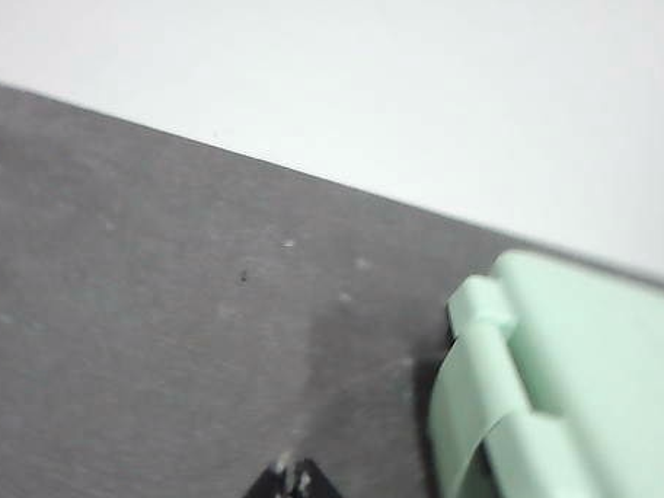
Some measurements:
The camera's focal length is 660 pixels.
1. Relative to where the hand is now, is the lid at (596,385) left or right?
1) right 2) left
1
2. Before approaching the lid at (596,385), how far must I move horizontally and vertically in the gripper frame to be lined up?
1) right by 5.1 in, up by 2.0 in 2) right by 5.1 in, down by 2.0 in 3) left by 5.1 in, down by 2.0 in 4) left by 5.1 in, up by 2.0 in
2
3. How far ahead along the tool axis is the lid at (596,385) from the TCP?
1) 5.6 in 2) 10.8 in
1
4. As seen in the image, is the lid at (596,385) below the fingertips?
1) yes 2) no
2
